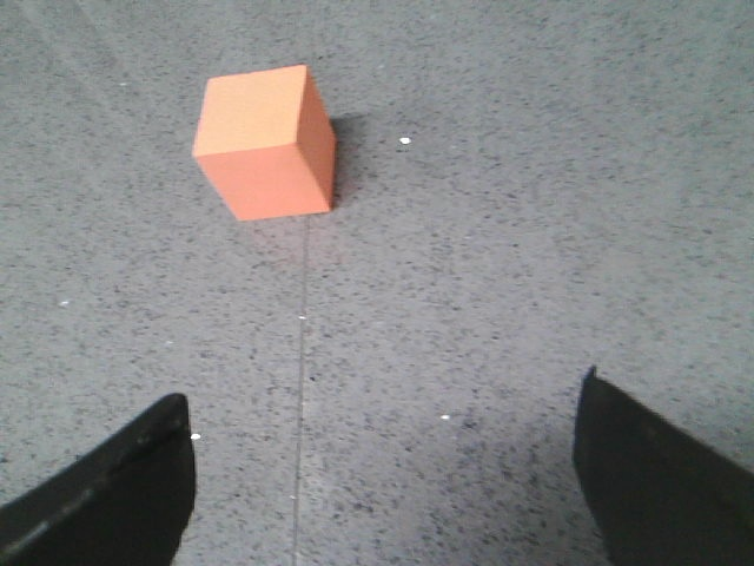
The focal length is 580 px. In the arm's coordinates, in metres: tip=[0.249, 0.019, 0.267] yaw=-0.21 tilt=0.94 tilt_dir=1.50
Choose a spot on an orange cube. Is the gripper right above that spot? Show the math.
Orange cube: at (265, 136)
Going straight down, the gripper lands at: (459, 542)
Gap right in the image ≈ -0.082 m
Gap up in the image ≈ 0.194 m
Image right, in the arm's axes = (cos(yaw), sin(yaw)) = (cos(-0.21), sin(-0.21)) = (0.978, -0.208)
Image up, in the arm's axes = (-sin(yaw), cos(yaw)) = (0.208, 0.978)
Move = gap right · image right + gap up · image up = -0.082 · (0.978, -0.208) + 0.194 · (0.208, 0.978) = (-0.040, 0.207) m
Target = tip + move = (0.249, 0.019) + (-0.040, 0.207) = (0.209, 0.226) m
Length of the move = √((-0.040)² + 0.207²) = 0.211 m
Lined up (within 0.02 m)? 0.211 ≥ 0.02, so no
